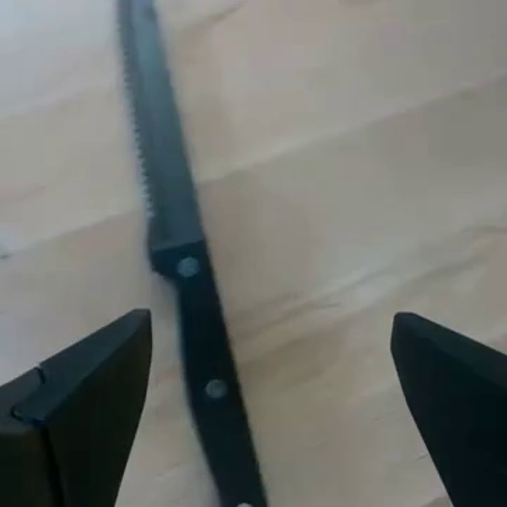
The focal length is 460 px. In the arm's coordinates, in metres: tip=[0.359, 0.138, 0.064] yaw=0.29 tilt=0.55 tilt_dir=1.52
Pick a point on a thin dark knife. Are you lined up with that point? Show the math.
Thin dark knife: pixel (196, 317)
Going straight down, the gripper lands at: (233, 336)
Error right in the picture: about -0.013 m
Error up in the picture: about 0.007 m
Picture right, in the arm's axes = (cos(yaw), sin(yaw)) = (cos(0.29), sin(0.29)) = (0.958, 0.286)
Picture up, in the arm's axes = (-sin(yaw), cos(yaw)) = (-0.286, 0.958)
Move = error right * picture right + error up * picture up = -0.013 * (0.958, 0.286) + 0.007 * (-0.286, 0.958) = (-0.014, 0.003) m
New position = tip + move = (0.359, 0.138) + (-0.014, 0.003) = (0.345, 0.141) m
Length of the move = sqrt((-0.014)^2 + 0.003^2) = 0.014 m
Lined up (within 0.02 m)? 0.014 < 0.02, so yes
